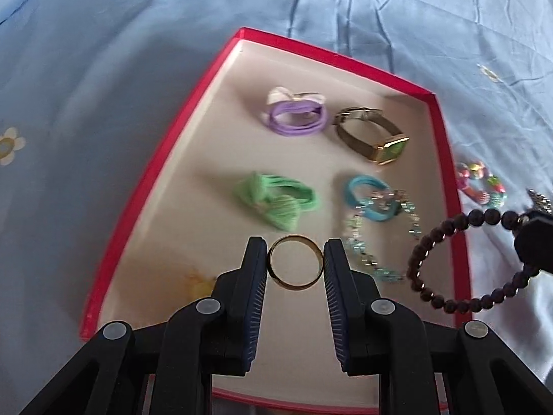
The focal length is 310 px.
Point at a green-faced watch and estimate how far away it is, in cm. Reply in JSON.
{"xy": [388, 150], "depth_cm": 23.9}
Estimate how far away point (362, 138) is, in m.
0.26
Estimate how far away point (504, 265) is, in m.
0.21
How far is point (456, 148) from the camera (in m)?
0.30
